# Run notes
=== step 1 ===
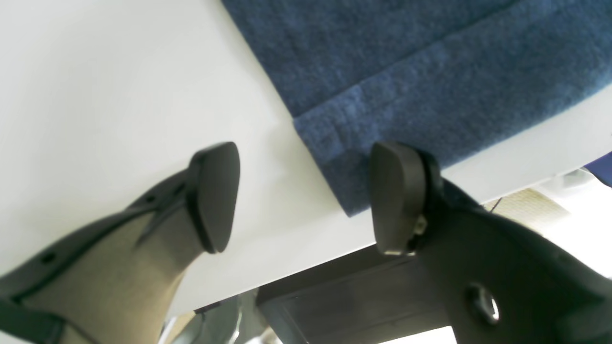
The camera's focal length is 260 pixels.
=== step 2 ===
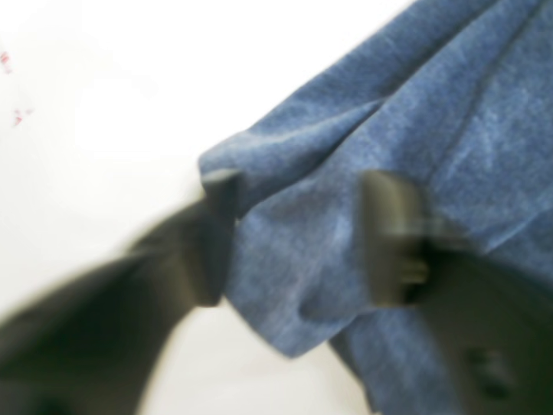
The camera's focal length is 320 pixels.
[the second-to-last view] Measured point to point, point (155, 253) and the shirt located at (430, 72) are 11.4 cm apart.
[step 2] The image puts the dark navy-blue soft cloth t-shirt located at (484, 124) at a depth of 10.7 cm.
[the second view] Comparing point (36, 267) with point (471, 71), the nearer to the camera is point (471, 71).
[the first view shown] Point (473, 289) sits 6.6 cm from the camera.
